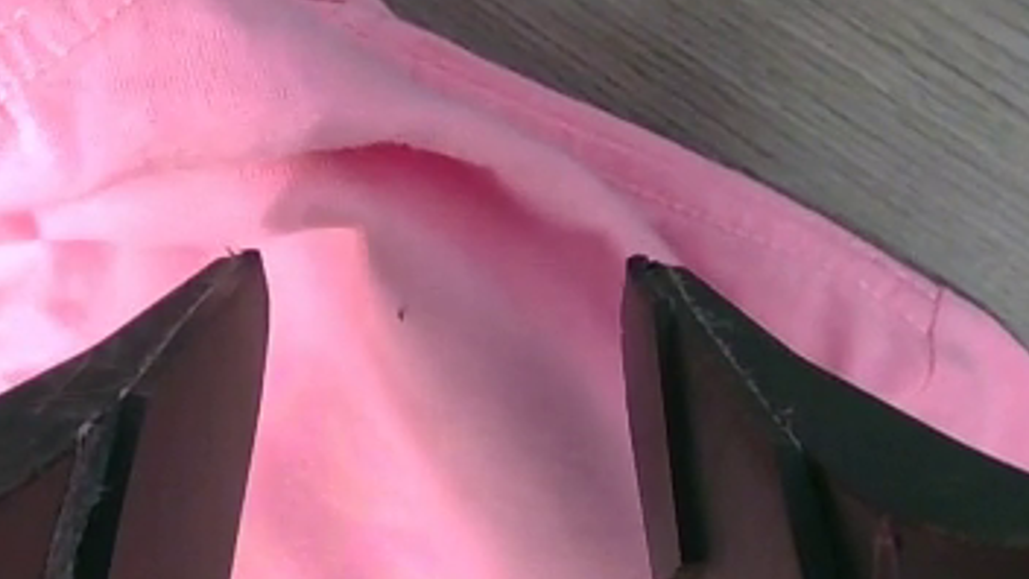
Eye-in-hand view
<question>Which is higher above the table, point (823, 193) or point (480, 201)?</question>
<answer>Point (480, 201)</answer>
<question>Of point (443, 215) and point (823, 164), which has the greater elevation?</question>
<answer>Point (443, 215)</answer>
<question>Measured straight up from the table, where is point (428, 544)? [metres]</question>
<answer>About 0.061m</answer>
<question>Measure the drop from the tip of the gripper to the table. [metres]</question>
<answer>About 0.068m</answer>
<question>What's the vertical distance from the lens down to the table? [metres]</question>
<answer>About 0.208m</answer>
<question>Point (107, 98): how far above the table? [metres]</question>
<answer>About 0.075m</answer>
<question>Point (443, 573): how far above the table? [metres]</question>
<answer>About 0.061m</answer>
